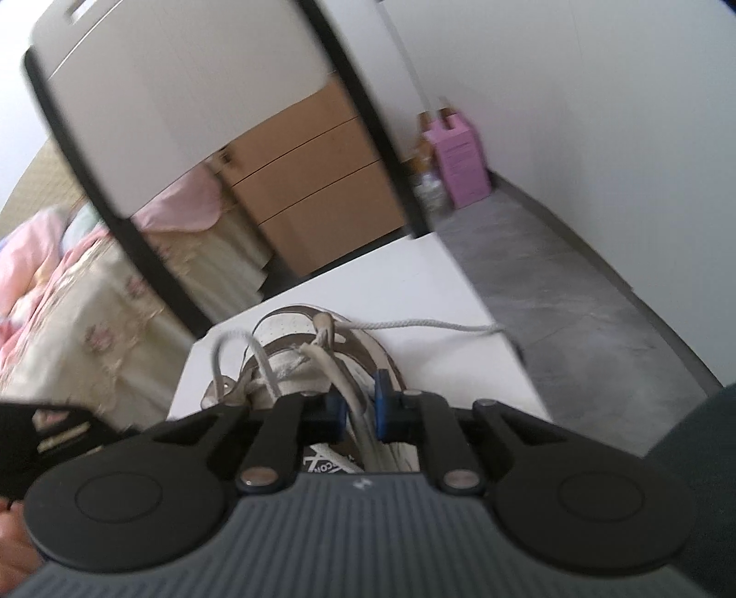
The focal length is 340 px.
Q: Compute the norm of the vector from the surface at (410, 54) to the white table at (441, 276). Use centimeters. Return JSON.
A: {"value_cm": 114.6}
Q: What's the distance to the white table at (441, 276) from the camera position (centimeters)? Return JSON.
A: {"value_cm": 32.3}
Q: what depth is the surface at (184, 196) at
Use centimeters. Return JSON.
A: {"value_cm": 82.2}
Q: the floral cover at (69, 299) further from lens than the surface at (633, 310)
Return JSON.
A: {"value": false}
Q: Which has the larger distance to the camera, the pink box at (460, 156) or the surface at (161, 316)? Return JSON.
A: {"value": "pink box at (460, 156)"}
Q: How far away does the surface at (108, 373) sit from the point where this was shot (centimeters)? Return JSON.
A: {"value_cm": 40.7}
